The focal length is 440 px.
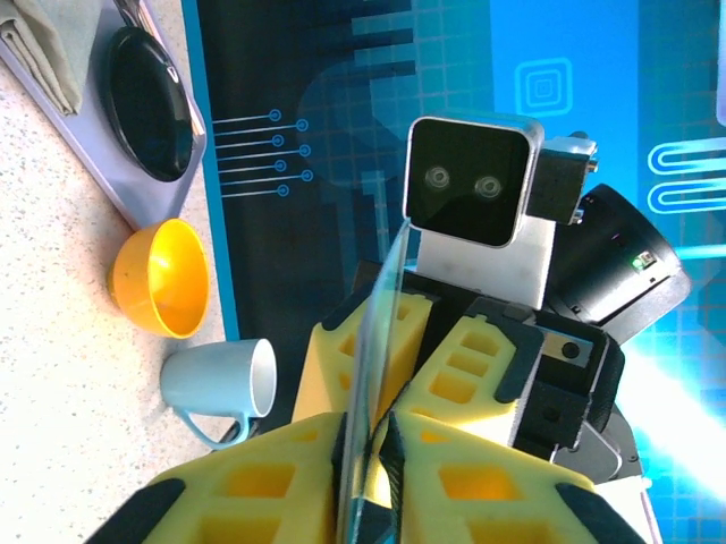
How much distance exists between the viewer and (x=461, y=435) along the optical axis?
76 mm

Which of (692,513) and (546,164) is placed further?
(692,513)

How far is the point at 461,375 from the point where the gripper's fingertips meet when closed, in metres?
0.034

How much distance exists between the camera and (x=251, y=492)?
0.226 feet

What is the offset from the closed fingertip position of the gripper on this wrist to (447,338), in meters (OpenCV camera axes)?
(0.024, -0.015, 0.037)

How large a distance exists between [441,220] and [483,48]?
21.61 inches

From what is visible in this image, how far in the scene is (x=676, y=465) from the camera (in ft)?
2.182

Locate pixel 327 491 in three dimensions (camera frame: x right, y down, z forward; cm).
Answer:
(-0.5, 3.1, 6.2)

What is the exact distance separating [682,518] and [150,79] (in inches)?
37.32

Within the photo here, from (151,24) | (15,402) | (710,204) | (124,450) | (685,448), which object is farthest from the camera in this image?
(685,448)

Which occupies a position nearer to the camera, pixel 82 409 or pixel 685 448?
pixel 82 409

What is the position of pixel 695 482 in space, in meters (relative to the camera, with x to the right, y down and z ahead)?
(0.506, 0.321, 0.665)

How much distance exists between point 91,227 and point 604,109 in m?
0.633

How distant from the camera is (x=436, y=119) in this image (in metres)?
0.149

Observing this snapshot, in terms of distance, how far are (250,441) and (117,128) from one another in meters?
0.405

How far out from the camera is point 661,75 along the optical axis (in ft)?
1.906

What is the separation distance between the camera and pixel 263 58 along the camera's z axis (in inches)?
25.39

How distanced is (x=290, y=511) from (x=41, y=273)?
35.2 cm

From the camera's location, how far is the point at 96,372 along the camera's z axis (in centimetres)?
37.3

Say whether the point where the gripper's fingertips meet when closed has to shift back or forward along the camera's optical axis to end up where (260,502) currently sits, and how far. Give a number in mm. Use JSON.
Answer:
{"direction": "back", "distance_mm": 36}

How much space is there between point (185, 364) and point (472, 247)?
0.383m

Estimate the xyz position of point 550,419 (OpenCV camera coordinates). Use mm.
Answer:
(67, 53, 156)

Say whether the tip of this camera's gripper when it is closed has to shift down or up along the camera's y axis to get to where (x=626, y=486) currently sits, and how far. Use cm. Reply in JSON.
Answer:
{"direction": "down", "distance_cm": 9.4}

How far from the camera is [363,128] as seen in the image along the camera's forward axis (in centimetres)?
64.5

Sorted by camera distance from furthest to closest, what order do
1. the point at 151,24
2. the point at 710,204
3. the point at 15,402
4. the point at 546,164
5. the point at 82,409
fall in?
1. the point at 710,204
2. the point at 151,24
3. the point at 82,409
4. the point at 15,402
5. the point at 546,164

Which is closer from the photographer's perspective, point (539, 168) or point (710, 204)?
point (539, 168)

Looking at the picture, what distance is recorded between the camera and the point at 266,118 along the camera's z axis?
0.657m
